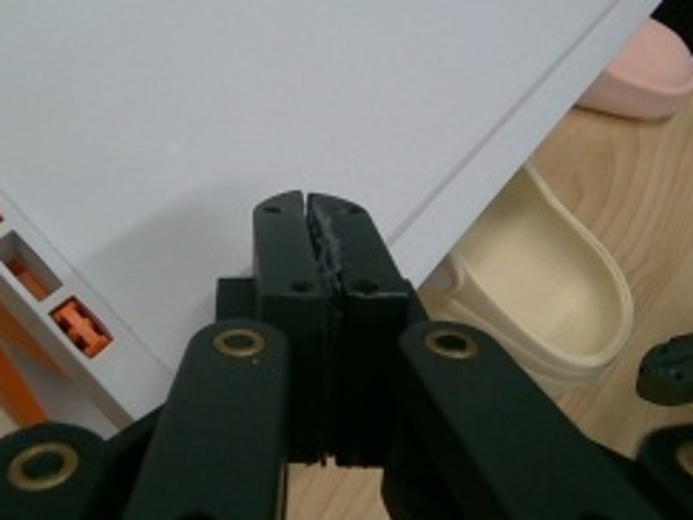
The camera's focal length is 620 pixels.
The depth of the surface at 472,350 is 8 centimetres.
Depth-wise, of the surface at 242,333 and the surface at 231,58, the nearer is the surface at 242,333.
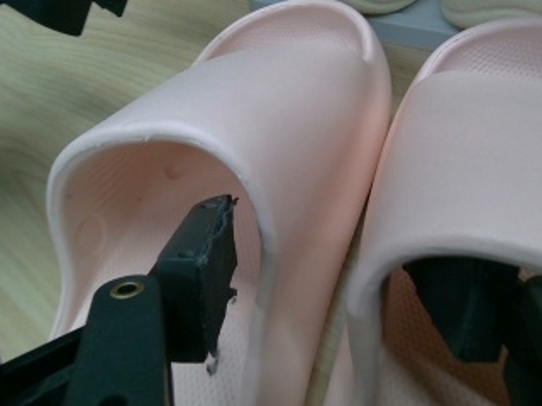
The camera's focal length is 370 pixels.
The depth of the surface at 431,364 is 10 centimetres.
Depth-wise, of the surface at 392,251 and the surface at 280,148, the nearer is the surface at 392,251.
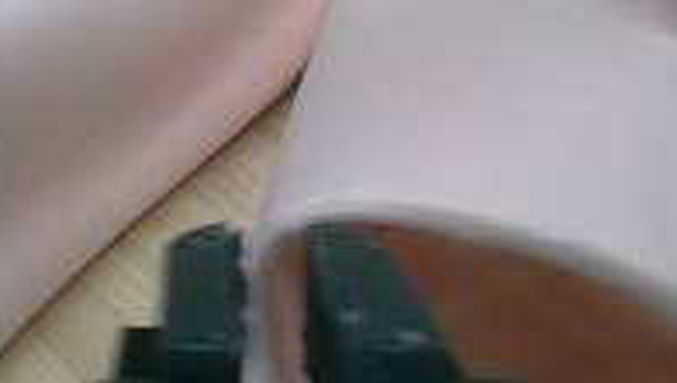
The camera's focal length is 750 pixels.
The depth of the surface at 198,5 is 19 centimetres.
Depth-wise, of the surface at 153,136 and the surface at 658,346, the nearer is the surface at 658,346.
